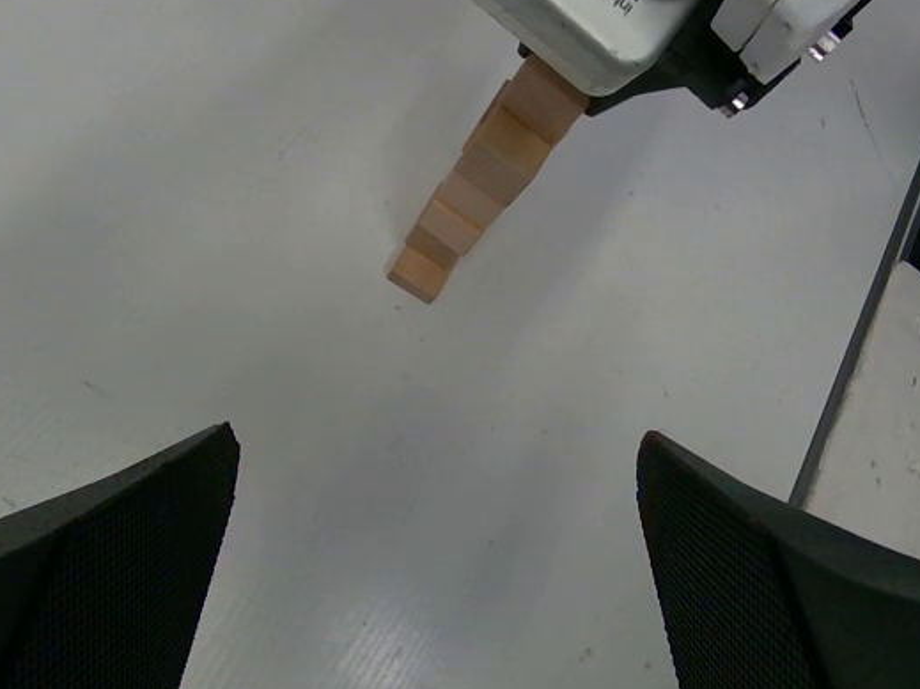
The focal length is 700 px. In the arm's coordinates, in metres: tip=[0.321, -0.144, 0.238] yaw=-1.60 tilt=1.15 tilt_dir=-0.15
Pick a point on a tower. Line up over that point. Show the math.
Tower: at (472, 197)
Where the gripper would land: (329, 496)
Offset right in the image ≈ 0.048 m
Offset up in the image ≈ 0.133 m
Image right, in the arm's axes = (cos(yaw), sin(yaw)) = (cos(-1.60), sin(-1.60)) = (-0.029, -1.000)
Image up, in the arm's axes = (-sin(yaw), cos(yaw)) = (1.000, -0.029)
Move = offset right · image right + offset up · image up = 0.048 · (-0.029, -1.000) + 0.133 · (1.000, -0.029) = (0.132, -0.052) m
Goal = tip + move = (0.321, -0.144) + (0.132, -0.052) = (0.453, -0.196) m
Length of the move = √(0.132² + (-0.052)²) = 0.142 m
Already lined up (within 0.02 m)? 0.142 ≥ 0.02, so no
